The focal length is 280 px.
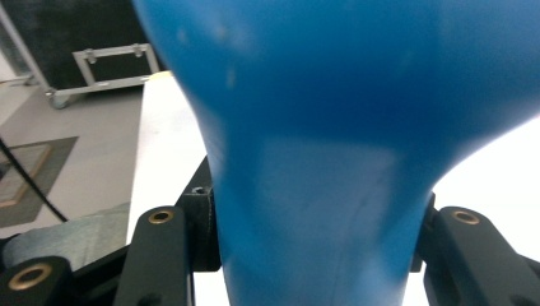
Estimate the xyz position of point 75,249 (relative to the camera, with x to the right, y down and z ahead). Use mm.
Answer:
(-234, 117, 332)

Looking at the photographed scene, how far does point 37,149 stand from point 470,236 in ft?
6.972

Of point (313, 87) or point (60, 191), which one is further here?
point (60, 191)

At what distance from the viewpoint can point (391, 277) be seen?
75 mm

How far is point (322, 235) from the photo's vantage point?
6.2 cm

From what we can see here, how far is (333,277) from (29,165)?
1.982 meters

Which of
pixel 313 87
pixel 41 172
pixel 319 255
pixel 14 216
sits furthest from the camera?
pixel 41 172

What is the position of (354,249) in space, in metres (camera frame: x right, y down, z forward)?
(0.020, 0.022, 0.064)

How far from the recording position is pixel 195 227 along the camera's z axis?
8.0 centimetres

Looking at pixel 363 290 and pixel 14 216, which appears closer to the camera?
pixel 363 290

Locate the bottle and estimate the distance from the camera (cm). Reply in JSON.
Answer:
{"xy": [319, 158], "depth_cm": 5.0}

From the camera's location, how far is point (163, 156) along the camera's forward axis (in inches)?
12.96

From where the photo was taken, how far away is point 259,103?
0.044 meters

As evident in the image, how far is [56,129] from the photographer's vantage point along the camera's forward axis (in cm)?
180.9

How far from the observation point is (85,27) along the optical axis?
186.4cm

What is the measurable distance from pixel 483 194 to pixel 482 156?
2.54 inches

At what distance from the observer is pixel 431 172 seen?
54 millimetres

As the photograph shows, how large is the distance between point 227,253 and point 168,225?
18 millimetres
